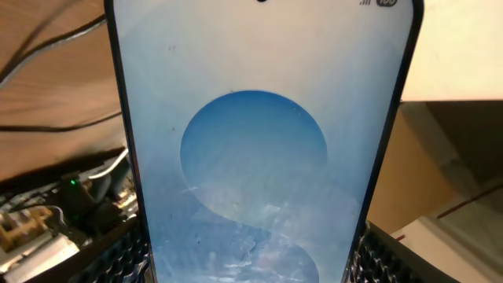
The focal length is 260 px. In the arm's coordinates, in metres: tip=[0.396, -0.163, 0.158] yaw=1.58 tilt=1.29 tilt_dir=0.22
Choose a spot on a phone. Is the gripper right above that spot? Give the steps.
Phone: at (261, 81)
Where the gripper would land: (250, 232)
Error right in the image ≈ 0.034 m
Error up in the image ≈ 0.021 m
Image right, in the arm's axes = (cos(yaw), sin(yaw)) = (cos(1.58), sin(1.58)) = (-0.009, 1.000)
Image up, in the arm's axes = (-sin(yaw), cos(yaw)) = (-1.000, -0.009)
Move = error right × image right + error up × image up = 0.034 × (-0.009, 1.000) + 0.021 × (-1.000, -0.009) = (-0.021, 0.034) m
New position = tip + move = (0.396, -0.163) + (-0.021, 0.034) = (0.375, -0.129) m
Length of the move = √((-0.021)² + 0.034²) = 0.040 m
Lined up (within 0.02 m)? 0.040 ≥ 0.02, so no
